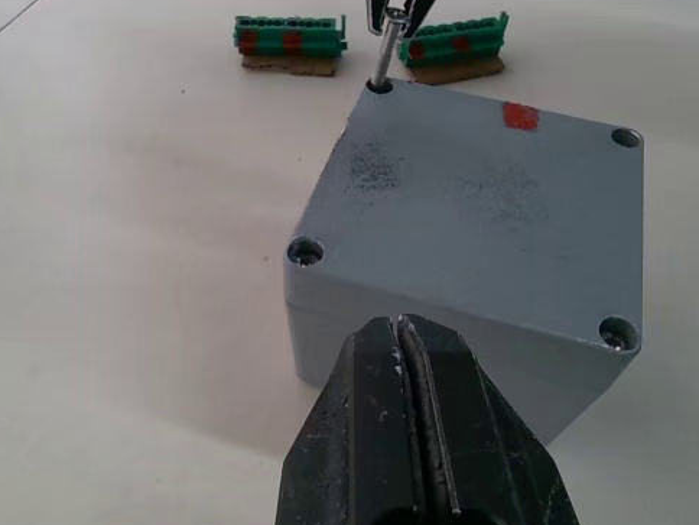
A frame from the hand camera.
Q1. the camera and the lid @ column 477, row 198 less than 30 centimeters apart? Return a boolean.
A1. True

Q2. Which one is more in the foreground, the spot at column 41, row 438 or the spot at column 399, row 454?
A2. The spot at column 399, row 454

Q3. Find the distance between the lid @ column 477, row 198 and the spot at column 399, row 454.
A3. 8 centimeters

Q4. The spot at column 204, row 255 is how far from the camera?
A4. 18 centimeters

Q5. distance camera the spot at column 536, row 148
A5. 14 centimeters

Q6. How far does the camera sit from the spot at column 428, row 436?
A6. 6 centimeters

